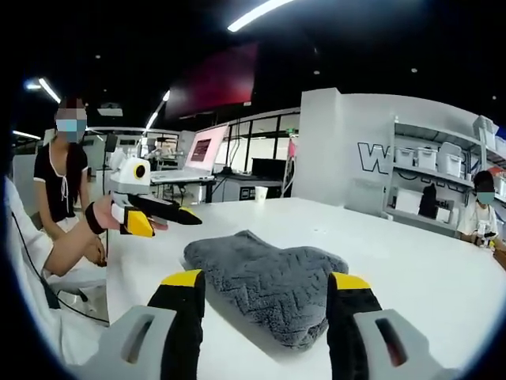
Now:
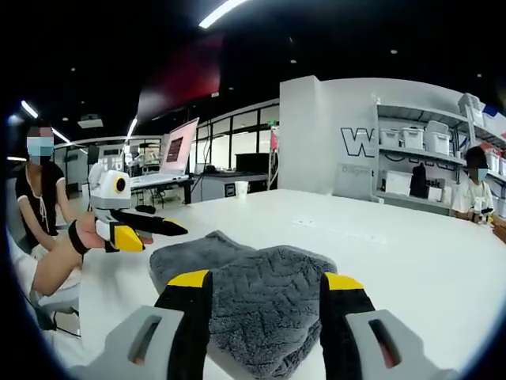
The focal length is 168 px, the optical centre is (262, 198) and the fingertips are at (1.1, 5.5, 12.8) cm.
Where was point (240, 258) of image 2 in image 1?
[271, 254]
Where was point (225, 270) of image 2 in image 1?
[261, 262]
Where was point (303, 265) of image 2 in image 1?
[323, 262]
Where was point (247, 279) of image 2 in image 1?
[279, 270]
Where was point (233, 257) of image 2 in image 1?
[264, 253]
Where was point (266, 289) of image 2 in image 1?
[295, 278]
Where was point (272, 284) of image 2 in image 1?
[299, 275]
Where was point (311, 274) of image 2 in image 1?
[328, 270]
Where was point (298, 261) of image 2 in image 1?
[319, 259]
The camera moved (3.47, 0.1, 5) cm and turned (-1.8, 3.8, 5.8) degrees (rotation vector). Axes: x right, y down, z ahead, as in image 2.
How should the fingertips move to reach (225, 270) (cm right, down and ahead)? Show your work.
In image 1: (261, 262)
Lens distortion: too large to triangulate
Depth: about 17.3 cm
Right of the camera: about -4.1 cm
Down from the camera: about 8.1 cm
From the fingertips = (right, down, depth) - fingertips = (-4.1, 8.1, 17.3) - (1.1, 5.5, 12.8) = (-5.2, 2.6, 4.5) cm
Would closing now pinch that exact spot? no
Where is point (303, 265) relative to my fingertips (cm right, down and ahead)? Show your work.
In image 1: (323, 262)
Lens distortion: too large to triangulate
Depth: about 17.4 cm
Right of the camera: about 4.6 cm
Down from the camera: about 7.6 cm
From the fingertips = (right, down, depth) - fingertips = (4.6, 7.6, 17.4) - (1.1, 5.5, 12.8) = (3.5, 2.1, 4.6) cm
Would closing now pinch that exact spot? no
